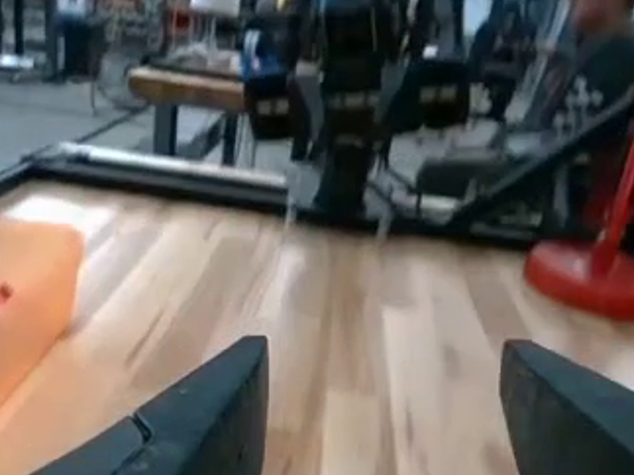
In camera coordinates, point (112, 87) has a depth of 430.5 centimeters.
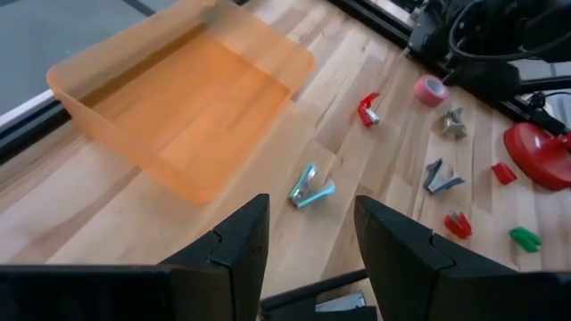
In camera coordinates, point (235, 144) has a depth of 36.4 centimeters.
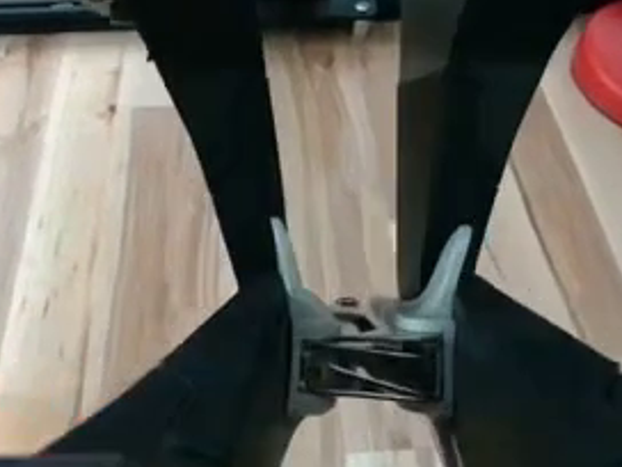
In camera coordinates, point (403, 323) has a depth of 10.4 centimeters.
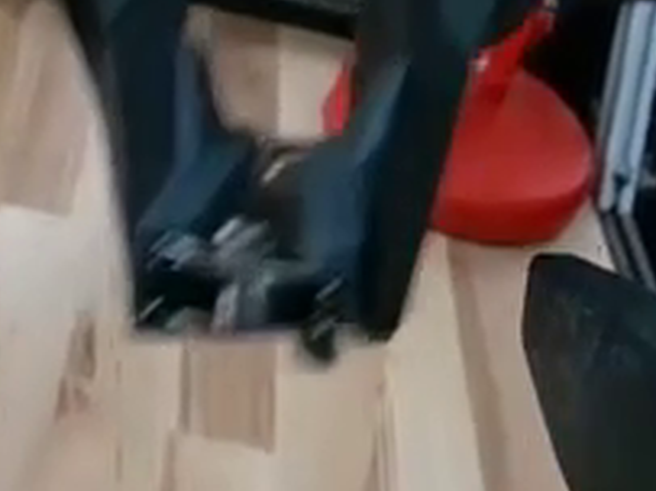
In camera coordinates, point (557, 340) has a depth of 10.6 centimeters.
